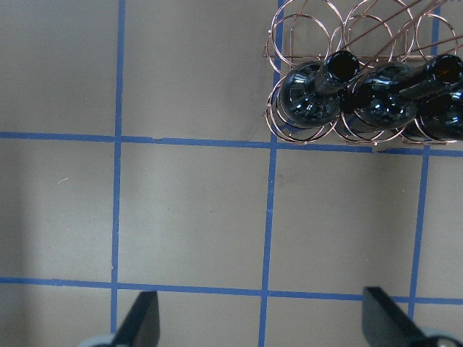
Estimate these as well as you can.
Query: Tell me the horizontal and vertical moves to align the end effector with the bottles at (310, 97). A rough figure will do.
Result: Right 3 inches, up 5 inches
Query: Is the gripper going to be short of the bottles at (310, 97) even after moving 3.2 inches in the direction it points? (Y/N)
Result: Y
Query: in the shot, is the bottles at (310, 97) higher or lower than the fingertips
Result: Higher
